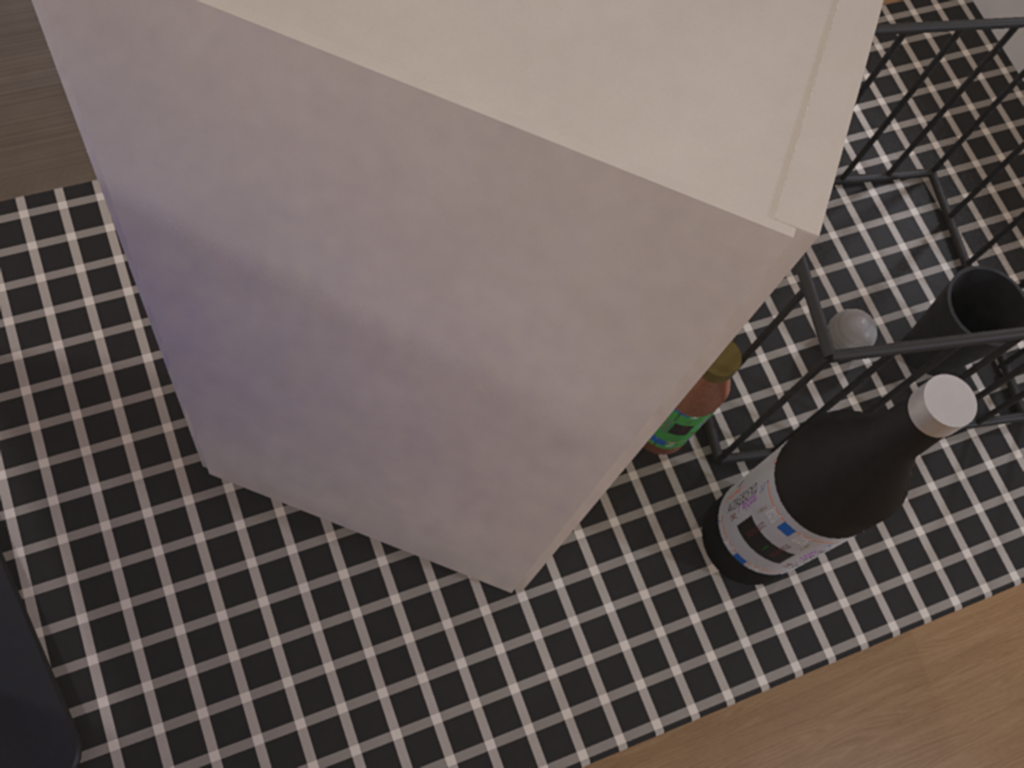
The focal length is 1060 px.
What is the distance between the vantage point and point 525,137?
31.0cm

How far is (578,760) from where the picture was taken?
0.76 meters

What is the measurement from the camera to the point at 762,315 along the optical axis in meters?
0.92

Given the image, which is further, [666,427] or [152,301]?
[666,427]

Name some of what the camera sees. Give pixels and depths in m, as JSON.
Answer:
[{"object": "bottle", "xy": [829, 483], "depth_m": 0.645}, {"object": "ball", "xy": [852, 329], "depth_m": 0.882}]

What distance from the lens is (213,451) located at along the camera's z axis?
73.4 centimetres

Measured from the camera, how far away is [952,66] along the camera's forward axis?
1.06 metres

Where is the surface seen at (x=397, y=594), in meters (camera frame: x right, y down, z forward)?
(-0.084, 0.155, 0.781)

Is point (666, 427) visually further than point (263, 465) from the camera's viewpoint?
Yes

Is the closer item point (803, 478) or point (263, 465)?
point (803, 478)

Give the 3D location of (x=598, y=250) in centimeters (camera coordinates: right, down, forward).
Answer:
(2.8, -4.4, 34.9)

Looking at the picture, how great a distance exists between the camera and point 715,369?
725 mm

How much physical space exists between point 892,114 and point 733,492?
357 mm

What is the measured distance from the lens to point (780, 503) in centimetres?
69.3

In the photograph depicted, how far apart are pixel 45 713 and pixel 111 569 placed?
103 millimetres

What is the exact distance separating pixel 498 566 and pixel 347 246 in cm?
38.3

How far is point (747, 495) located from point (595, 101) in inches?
18.84

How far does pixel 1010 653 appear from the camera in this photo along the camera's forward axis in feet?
5.18
